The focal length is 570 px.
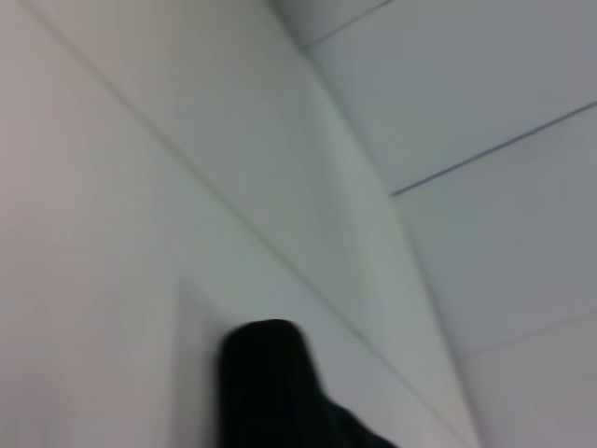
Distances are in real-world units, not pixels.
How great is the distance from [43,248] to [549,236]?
902mm

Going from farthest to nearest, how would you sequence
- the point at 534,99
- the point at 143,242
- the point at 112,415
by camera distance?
the point at 534,99 > the point at 143,242 > the point at 112,415

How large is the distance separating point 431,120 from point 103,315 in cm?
90.8

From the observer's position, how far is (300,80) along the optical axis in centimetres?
75.2

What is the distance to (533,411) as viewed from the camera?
0.83m

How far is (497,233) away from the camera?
0.99 m

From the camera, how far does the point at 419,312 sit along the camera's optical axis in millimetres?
814

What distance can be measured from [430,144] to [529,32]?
0.24m

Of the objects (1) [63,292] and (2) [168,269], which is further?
(2) [168,269]

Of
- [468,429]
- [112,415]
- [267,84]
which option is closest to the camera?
[112,415]

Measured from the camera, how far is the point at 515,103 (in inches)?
39.77

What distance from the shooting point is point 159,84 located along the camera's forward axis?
1.146 ft

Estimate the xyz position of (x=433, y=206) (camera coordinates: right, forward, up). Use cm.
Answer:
(26.7, 108.0, 3.8)

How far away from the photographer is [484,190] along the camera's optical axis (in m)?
1.04

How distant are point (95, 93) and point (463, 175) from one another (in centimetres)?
90.3

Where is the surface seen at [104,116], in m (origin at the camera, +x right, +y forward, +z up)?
(-0.091, 0.276, 0.054)

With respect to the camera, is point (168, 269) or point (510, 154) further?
point (510, 154)

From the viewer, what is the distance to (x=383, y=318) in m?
0.60

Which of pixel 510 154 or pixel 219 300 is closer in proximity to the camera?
pixel 219 300

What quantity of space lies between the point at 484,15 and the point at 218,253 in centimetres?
77.2

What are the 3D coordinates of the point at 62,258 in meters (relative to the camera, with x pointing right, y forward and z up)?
(-0.083, 0.208, -0.011)

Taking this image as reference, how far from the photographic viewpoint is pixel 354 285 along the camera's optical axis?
1.828 ft

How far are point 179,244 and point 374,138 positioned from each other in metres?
0.81
